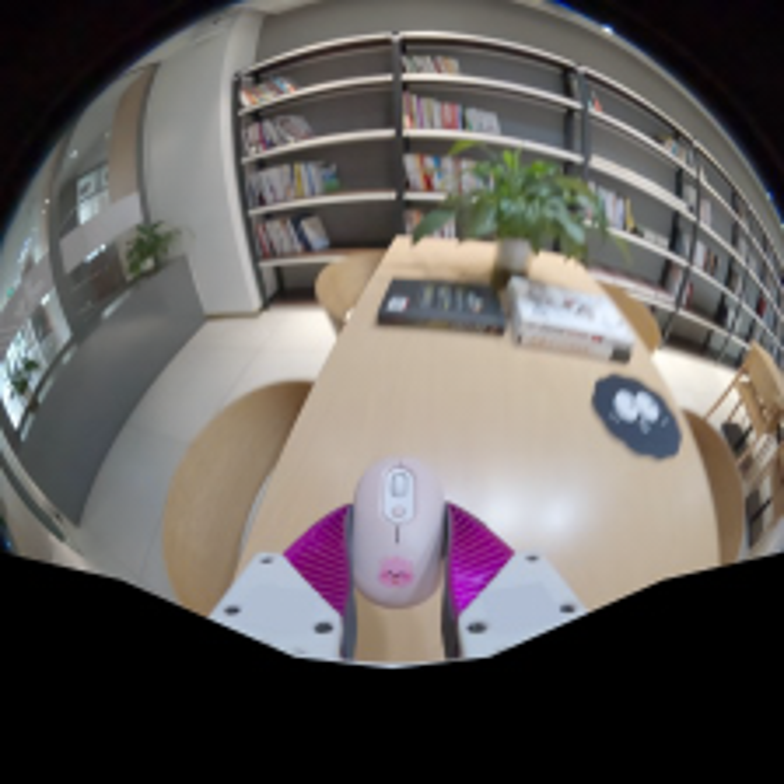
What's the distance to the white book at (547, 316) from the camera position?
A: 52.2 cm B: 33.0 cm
A
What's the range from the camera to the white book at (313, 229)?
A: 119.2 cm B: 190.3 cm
B
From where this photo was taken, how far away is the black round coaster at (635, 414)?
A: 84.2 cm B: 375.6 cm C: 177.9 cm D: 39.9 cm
D
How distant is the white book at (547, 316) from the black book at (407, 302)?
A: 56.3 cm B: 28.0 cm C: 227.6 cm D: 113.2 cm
B
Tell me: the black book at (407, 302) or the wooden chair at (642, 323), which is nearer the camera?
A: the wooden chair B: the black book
B
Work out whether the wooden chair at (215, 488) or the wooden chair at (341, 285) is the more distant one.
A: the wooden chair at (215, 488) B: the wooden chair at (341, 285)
B
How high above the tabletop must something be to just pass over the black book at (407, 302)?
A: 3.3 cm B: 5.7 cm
A
